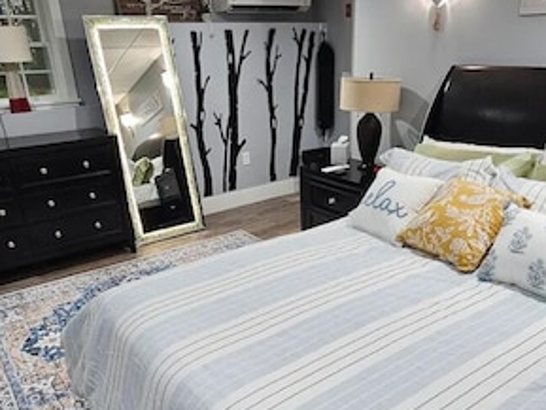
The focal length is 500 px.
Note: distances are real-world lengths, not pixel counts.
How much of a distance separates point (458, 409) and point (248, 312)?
29.5 inches

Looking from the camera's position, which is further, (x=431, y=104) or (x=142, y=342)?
(x=431, y=104)

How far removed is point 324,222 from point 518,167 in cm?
141

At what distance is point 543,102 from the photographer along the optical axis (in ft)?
7.79

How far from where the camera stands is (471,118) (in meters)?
2.69

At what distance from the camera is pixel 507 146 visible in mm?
2516

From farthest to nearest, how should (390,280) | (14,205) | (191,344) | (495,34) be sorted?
1. (14,205)
2. (495,34)
3. (390,280)
4. (191,344)

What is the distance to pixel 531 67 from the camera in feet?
8.21

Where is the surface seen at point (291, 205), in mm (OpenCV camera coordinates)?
(201, 38, 4870)

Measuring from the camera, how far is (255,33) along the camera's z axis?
4.71m

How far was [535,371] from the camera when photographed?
1.27 m

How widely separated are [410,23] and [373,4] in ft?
1.13

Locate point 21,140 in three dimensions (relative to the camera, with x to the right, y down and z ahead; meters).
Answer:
(-1.80, -0.43, 3.76)

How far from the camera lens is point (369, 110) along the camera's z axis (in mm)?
3008

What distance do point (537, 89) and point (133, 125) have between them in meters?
2.98

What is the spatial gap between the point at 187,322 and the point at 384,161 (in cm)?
156

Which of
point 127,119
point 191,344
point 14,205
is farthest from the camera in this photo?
point 127,119

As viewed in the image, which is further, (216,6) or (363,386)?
(216,6)

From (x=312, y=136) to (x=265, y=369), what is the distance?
4151mm

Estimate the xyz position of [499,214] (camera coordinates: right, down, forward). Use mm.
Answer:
(905, 50, 1933)

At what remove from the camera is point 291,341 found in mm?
1470

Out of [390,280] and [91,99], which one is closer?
[390,280]

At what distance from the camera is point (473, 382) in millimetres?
1230
